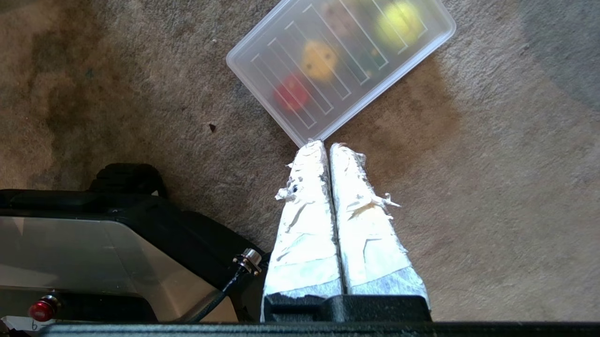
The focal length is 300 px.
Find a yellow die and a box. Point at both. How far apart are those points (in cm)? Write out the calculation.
Yellow die: pixel (318, 60), depth: about 44.4 cm
Box: pixel (373, 93), depth: about 43.1 cm
Offset in the image plane: about 9.3 cm
Depth offset = 44.4 - 43.1 = 1.3 cm
Total distance = sqrt(offset in the image plane^2 + depth offset^2) = sqrt(9.3^2 + 1.3^2) = 9.4 cm
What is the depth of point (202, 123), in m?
0.541
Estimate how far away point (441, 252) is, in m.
0.579
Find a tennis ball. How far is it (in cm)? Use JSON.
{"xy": [398, 21], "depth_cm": 42.1}
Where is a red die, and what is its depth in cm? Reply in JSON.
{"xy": [291, 92], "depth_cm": 45.6}
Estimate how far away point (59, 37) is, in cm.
51.9
